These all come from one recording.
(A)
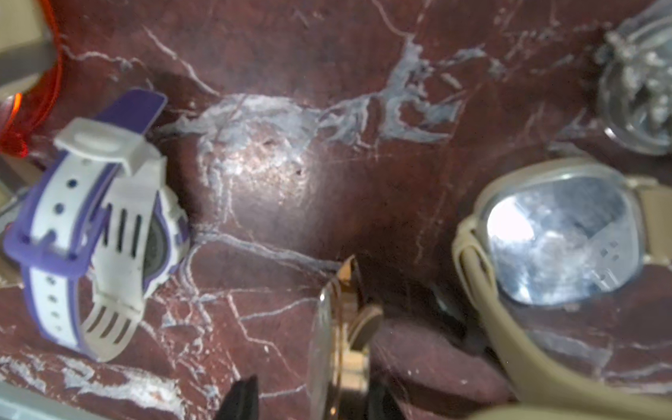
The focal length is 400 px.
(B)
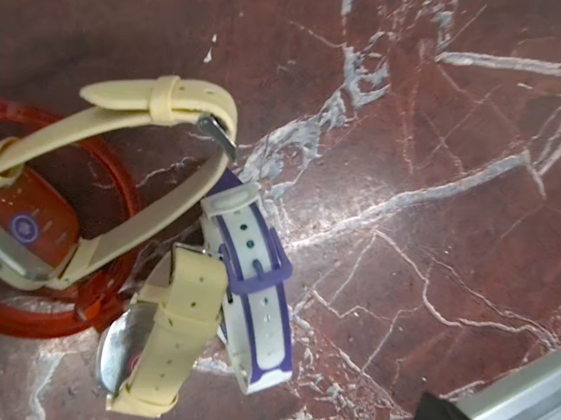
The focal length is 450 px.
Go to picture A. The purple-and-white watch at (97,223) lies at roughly 8.2 centimeters from the camera.
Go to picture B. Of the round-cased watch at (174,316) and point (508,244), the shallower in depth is the round-cased watch at (174,316).
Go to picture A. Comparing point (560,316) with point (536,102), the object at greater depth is point (560,316).
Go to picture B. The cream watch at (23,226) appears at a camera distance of 12.3 centimeters.
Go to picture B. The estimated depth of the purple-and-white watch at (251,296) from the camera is 13.4 centimeters.
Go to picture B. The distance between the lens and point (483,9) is 19.1 centimeters.
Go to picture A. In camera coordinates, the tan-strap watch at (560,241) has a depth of 10.2 centimeters.
